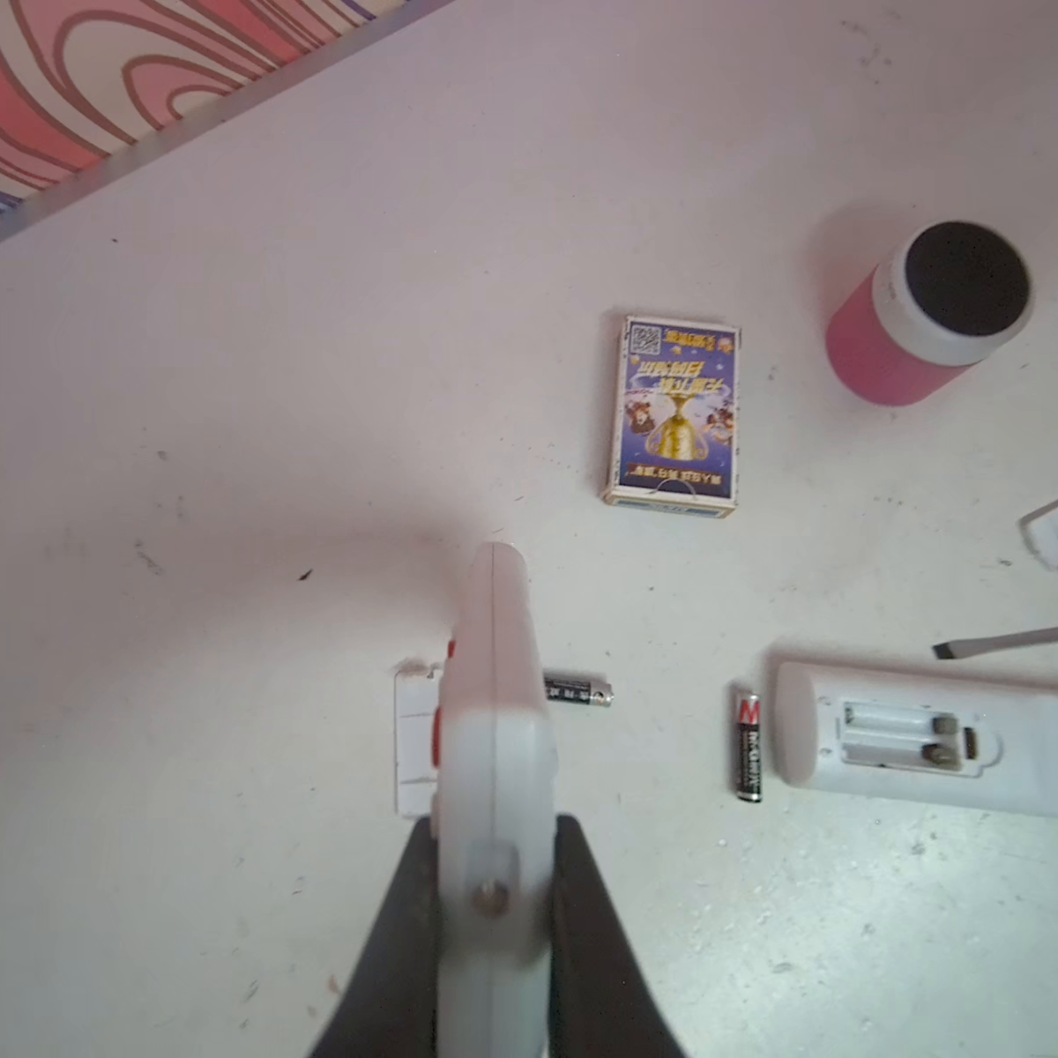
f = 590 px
The width of the small printed box is 0.057 meters.
The distance between the lens and the battery at (747, 718) is 0.268 meters.
In real life, the small printed box is about 0.092 meters long.
